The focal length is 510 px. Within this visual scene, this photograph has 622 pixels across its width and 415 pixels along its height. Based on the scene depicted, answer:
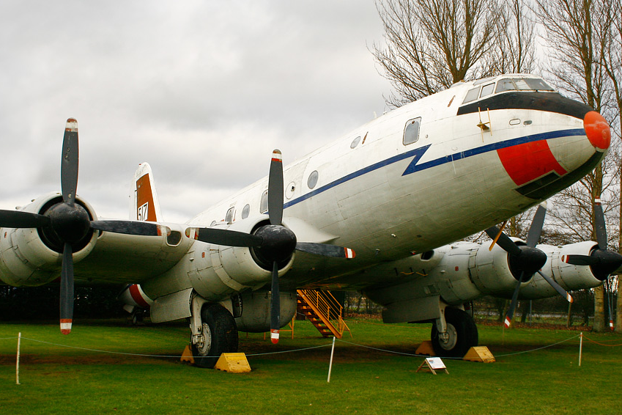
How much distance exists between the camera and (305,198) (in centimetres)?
1128

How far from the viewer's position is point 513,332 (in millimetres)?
25004

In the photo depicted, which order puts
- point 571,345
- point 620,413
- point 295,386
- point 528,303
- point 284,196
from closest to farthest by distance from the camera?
point 620,413 < point 295,386 < point 284,196 < point 571,345 < point 528,303

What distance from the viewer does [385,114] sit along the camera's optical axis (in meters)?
10.9

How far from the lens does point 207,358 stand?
1066 centimetres

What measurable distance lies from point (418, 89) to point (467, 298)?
15.2 metres

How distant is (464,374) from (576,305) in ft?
102

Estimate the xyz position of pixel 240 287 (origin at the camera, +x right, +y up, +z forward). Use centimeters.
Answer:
(-139, -157, 1013)

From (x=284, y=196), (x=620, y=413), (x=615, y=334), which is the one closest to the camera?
(x=620, y=413)

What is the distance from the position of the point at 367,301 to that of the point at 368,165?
115 feet

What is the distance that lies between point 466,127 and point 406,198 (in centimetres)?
161

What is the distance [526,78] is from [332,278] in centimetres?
596

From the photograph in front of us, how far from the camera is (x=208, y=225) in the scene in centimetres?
1537

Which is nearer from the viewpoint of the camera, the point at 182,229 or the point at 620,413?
the point at 620,413

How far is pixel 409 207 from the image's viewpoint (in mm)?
9523

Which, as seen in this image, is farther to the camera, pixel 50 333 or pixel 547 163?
pixel 50 333

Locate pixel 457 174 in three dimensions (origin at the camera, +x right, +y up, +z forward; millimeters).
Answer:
(2516, 557, 8878)

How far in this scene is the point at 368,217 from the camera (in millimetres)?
10029

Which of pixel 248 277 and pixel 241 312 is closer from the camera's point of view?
pixel 248 277

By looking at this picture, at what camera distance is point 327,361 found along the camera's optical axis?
41.9 feet

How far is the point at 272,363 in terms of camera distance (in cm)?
1201

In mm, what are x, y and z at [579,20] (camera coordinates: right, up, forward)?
(13606, 9460, 26412)

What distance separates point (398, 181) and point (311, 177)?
8.25ft
